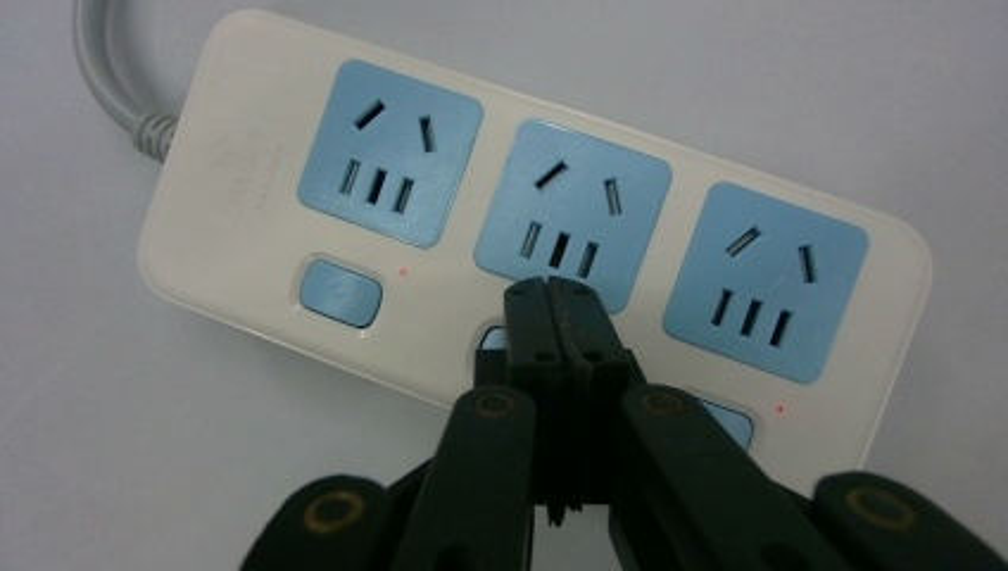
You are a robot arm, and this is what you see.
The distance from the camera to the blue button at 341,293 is 11.3 centimeters.
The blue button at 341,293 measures 1.1 centimeters across.
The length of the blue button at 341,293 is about 1.8 centimeters.
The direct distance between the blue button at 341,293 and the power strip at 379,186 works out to 2.5 centimeters.
